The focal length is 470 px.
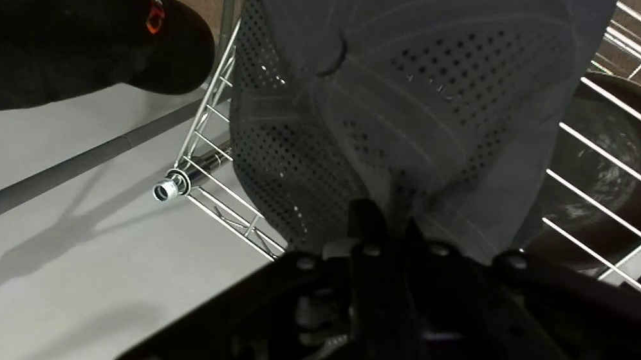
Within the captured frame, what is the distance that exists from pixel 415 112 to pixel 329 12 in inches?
1.74

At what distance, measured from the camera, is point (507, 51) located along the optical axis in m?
0.15

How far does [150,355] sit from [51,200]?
86.1 cm

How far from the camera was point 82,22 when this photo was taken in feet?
1.15

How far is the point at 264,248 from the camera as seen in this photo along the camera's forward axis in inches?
18.14

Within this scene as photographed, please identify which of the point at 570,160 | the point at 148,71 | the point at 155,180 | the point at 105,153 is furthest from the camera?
the point at 155,180

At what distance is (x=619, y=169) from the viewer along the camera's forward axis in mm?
601

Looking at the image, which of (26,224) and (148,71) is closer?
(148,71)

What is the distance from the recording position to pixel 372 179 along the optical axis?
0.16 meters

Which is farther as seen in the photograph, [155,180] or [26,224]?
[155,180]

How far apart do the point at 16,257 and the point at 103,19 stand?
50.8 cm

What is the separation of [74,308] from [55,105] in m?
0.62

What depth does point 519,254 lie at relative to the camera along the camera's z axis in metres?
0.13

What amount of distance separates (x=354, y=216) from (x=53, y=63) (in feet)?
0.98

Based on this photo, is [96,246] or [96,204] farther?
[96,204]

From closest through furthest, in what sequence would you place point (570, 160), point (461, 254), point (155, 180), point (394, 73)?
1. point (461, 254)
2. point (394, 73)
3. point (570, 160)
4. point (155, 180)

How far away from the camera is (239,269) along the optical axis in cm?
85.4

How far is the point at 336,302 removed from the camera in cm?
12.3

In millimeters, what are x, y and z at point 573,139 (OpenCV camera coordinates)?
(311, -49, 603)

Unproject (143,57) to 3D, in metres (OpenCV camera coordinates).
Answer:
(-0.158, -0.109, 0.415)

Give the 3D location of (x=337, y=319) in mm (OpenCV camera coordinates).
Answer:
(4, 37, 125)

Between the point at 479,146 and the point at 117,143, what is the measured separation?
731 millimetres

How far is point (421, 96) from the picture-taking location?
0.16 m
